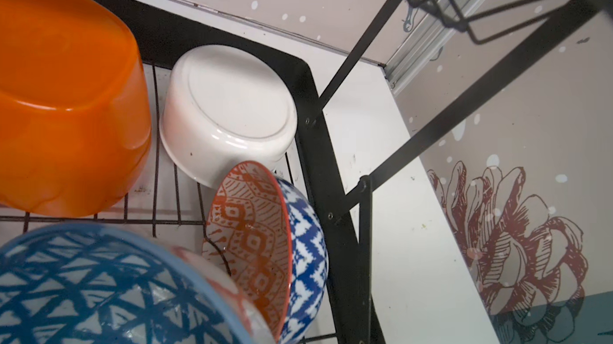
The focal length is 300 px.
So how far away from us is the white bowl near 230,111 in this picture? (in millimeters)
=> approximately 215 millimeters
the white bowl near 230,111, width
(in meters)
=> approximately 0.096 meters
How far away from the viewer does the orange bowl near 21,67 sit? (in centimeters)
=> approximately 13.6 centimeters
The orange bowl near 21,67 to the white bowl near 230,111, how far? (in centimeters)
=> approximately 11.4 centimeters
